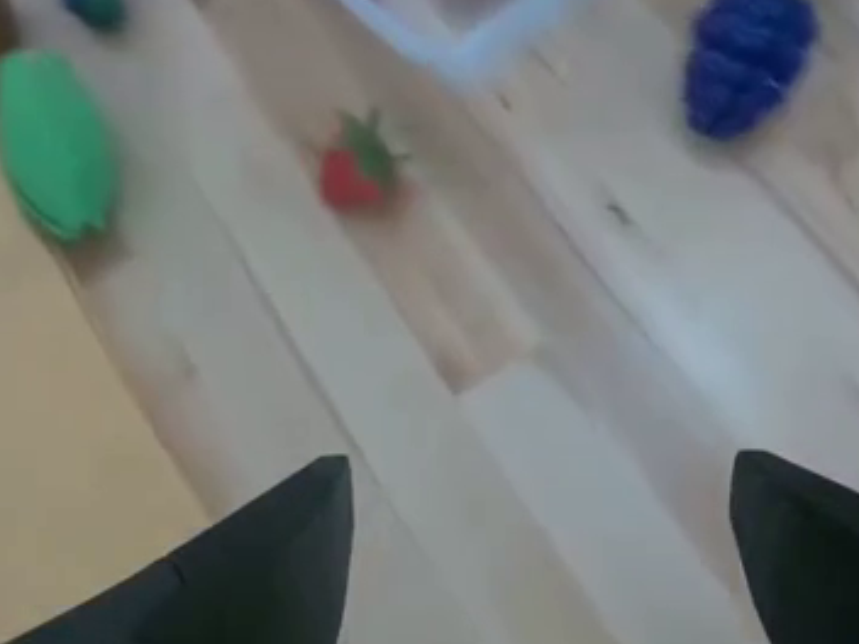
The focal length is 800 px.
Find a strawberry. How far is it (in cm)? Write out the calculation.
Pixel: (359, 162)
Endpoints: (359, 120), (359, 206)
Size in pixels = 206 - 120 = 86 px
Real size ≈ 3.6 cm
Distance = focal length · real size / size in pixels = 800 · 3.6 / 86 = 33.5 cm
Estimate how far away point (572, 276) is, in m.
0.334
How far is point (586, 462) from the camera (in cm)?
31.1
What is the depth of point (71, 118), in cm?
35.4
